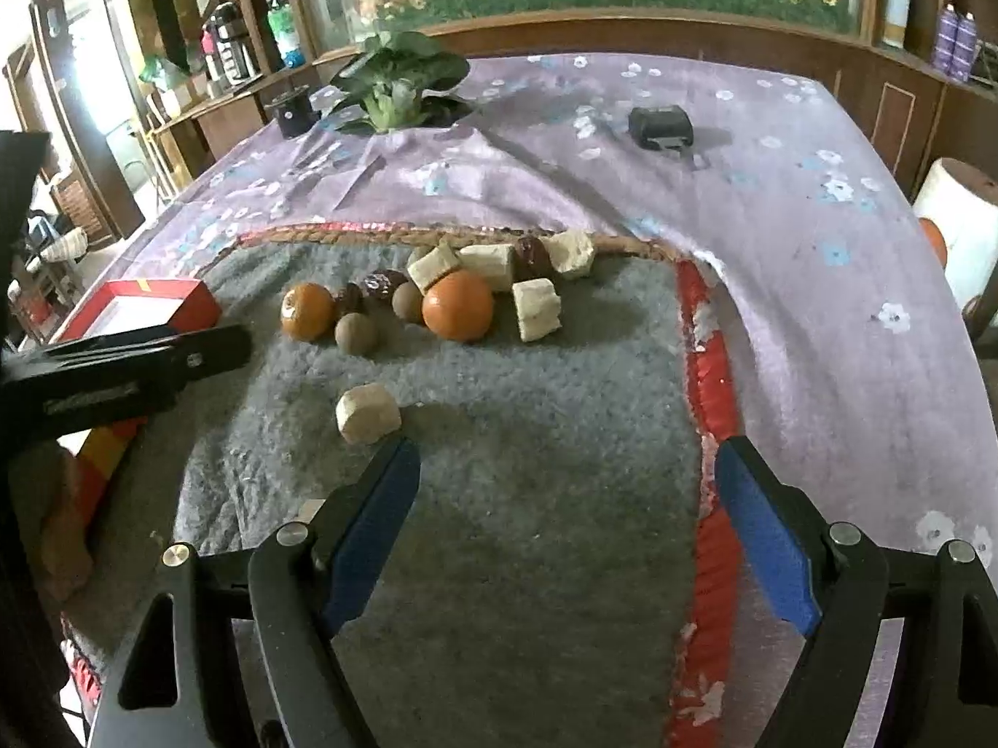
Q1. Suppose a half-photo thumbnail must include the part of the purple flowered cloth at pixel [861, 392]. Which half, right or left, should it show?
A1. right

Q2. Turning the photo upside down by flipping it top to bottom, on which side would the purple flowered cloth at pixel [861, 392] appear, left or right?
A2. right

